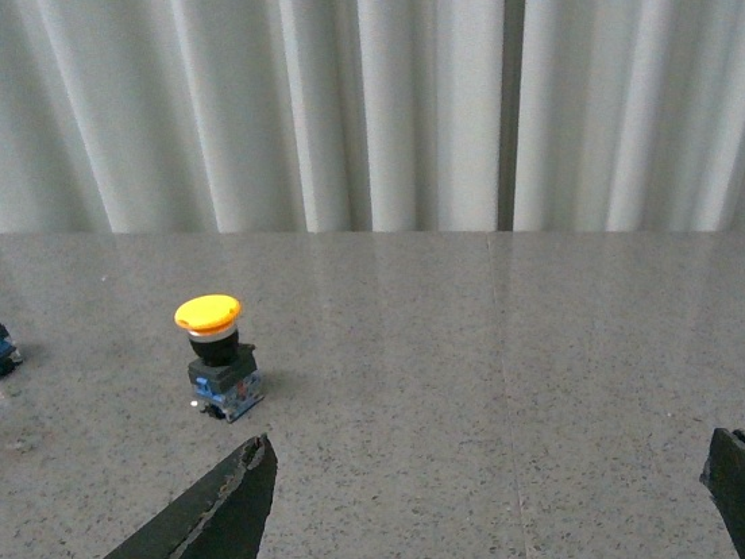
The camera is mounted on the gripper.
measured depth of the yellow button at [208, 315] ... 32.1cm
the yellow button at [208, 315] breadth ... 3.8cm
